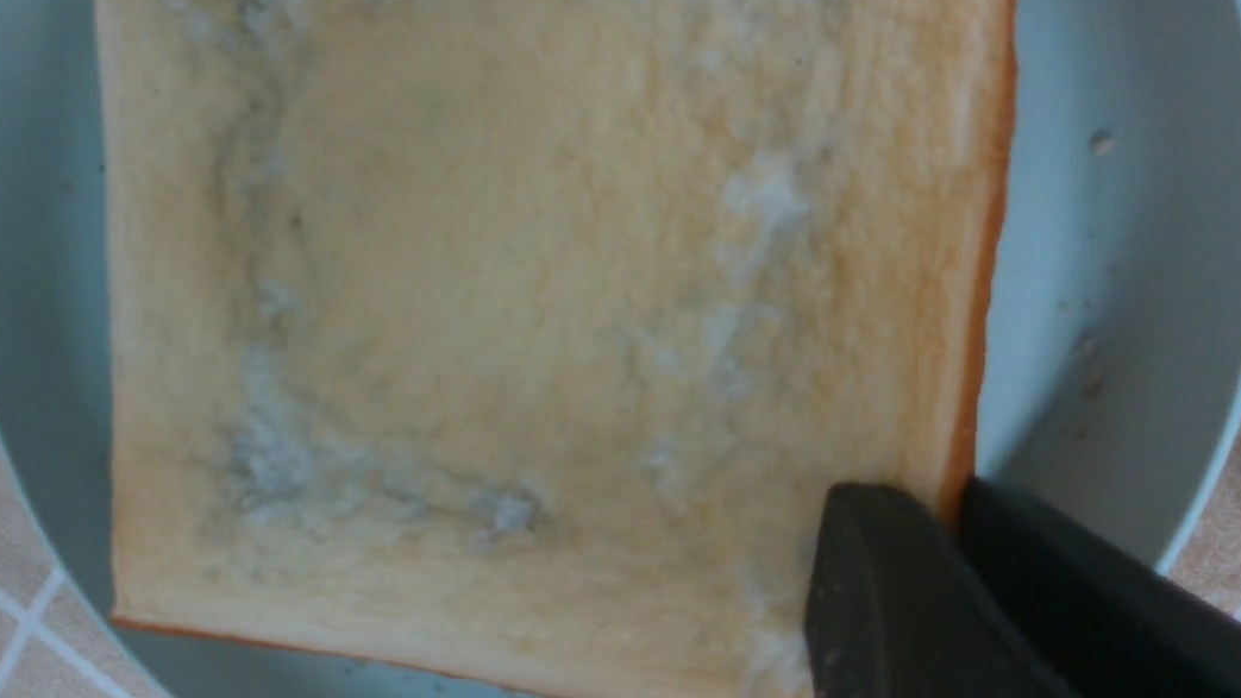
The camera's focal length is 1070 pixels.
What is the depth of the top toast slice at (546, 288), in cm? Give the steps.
True span ≈ 10.9 cm
Edge pixels: (111, 288), (983, 288)
Apparent span = 983 - 111 = 872 px
Distance from the camera = focal length × true span / apparent span = 1070 × 10.9 / 872 = 13.4 cm
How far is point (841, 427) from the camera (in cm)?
11.4
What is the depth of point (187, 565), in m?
0.140
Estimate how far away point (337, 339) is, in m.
0.134
